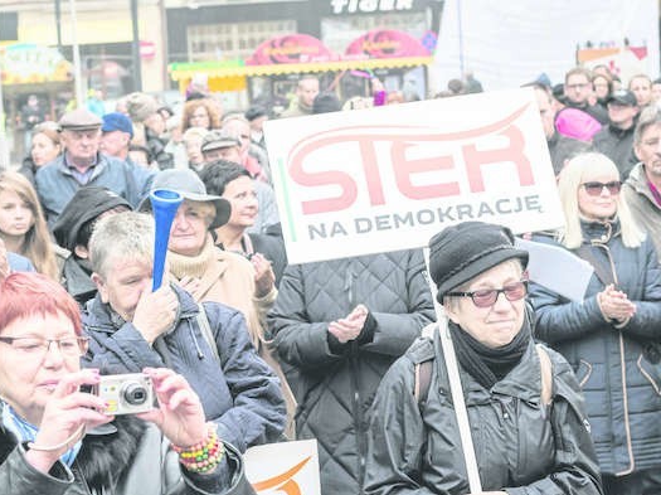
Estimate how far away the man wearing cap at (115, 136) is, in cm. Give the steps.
Edges: (117, 111), (118, 157)
Real size ≈ 35.0 cm
Size in the image = √((118 - 117)² + (157 - 111)²) = 46 px
Focal length ≈ 1490 px
Depth = focal length · real size / size in the image = 1490 · 35.0 / 46 = 1133.7 cm
